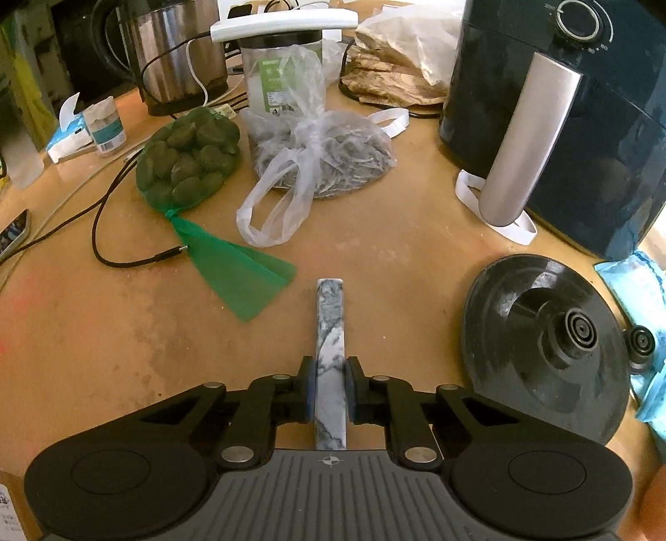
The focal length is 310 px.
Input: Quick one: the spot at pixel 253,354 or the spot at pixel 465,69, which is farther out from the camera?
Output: spot at pixel 465,69
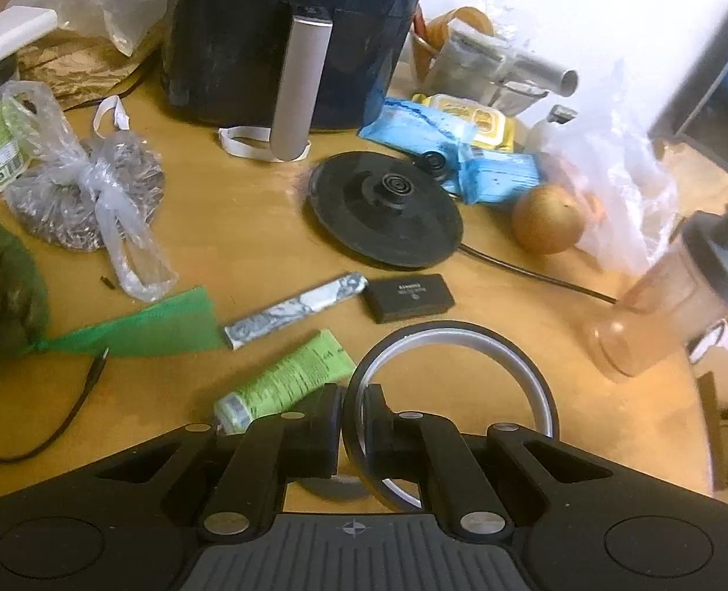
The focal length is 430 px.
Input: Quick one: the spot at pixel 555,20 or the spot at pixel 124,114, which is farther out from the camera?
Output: spot at pixel 555,20
